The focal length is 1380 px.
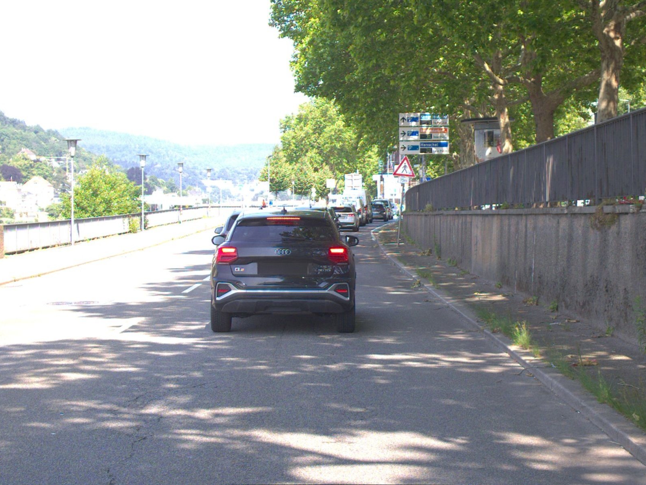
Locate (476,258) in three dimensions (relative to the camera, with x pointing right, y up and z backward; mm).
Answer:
(3504, -360, -31579)

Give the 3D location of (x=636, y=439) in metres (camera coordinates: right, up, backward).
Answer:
(1.99, -1.25, -8.79)

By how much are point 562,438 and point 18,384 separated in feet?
16.2

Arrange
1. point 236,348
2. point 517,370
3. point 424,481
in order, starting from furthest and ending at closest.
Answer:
point 236,348
point 517,370
point 424,481

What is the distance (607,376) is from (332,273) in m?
5.12

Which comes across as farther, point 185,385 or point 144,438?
point 185,385

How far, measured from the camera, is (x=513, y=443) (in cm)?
932

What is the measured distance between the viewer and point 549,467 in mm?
8411

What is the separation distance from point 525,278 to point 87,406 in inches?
535

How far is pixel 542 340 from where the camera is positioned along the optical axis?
47.5 ft

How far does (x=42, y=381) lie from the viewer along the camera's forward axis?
1214 centimetres

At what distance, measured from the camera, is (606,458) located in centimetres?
872

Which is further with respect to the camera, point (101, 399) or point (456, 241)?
point (456, 241)

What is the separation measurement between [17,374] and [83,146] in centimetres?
4285

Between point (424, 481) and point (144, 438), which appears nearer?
point (424, 481)

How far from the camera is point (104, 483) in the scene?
7.72m

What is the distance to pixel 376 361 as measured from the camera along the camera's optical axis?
13901 mm

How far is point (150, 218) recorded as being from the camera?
73768 mm

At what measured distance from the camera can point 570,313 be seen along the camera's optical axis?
60.7 ft

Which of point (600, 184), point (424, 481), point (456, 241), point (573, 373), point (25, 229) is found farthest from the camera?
point (25, 229)

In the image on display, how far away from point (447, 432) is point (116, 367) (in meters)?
4.57

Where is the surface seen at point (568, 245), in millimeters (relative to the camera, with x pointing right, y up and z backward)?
(3370, -39, -18970)

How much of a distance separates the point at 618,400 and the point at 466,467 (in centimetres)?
205
